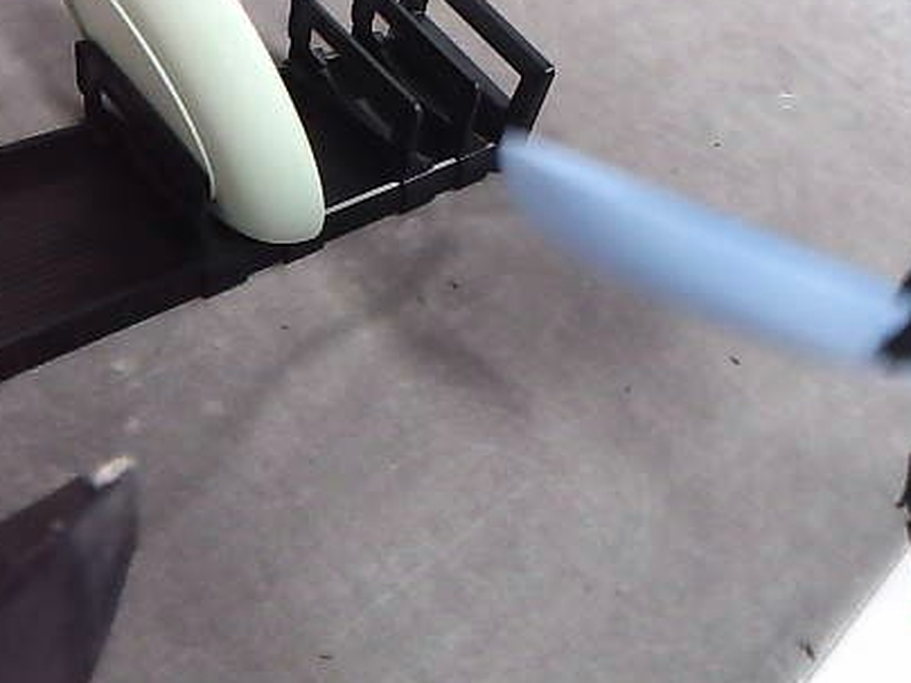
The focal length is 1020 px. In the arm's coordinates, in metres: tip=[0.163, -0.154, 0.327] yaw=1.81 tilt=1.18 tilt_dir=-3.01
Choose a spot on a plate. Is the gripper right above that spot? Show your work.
Plate: pixel (688, 260)
Going straight down, the gripper lands: below the image
Gap right in the image ≈ 0.093 m
Gap up in the image ≈ 0.188 m
Image right, in the arm's axes = (cos(yaw), sin(yaw)) = (cos(1.81), sin(1.81)) = (-0.237, 0.972)
Image up, in the arm's axes = (-sin(yaw), cos(yaw)) = (-0.972, -0.237)
Move = gap right · image right + gap up · image up = 0.093 · (-0.237, 0.972) + 0.188 · (-0.972, -0.237) = (-0.205, 0.046) m
New position = tip + move = (0.163, -0.154) + (-0.205, 0.046) = (-0.042, -0.108) m
Distance to move = √((-0.205)² + 0.046²) = 0.210 m
Lined up (within 0.02 m)? 0.210 ≥ 0.02, so no
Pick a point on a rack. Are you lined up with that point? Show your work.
Rack: pixel (12, 242)
Going straight down, the gripper lands: below the image
Gap right in the image ≈ -0.174 m
Gap up in the image ≈ 0.280 m
Image right, in the arm's axes = (cos(yaw), sin(yaw)) = (cos(1.81), sin(1.81)) = (-0.237, 0.972)
Image up, in the arm's axes = (-sin(yaw), cos(yaw)) = (-0.972, -0.237)
Move = gap right · image right + gap up · image up = -0.174 · (-0.237, 0.972) + 0.280 · (-0.972, -0.237) = (-0.231, -0.235) m
New position = tip + move = (0.163, -0.154) + (-0.231, -0.235) = (-0.068, -0.389) m
Distance to move = √((-0.231)² + (-0.235)²) = 0.330 m
Lined up (within 0.02 m)? 0.330 ≥ 0.02, so no
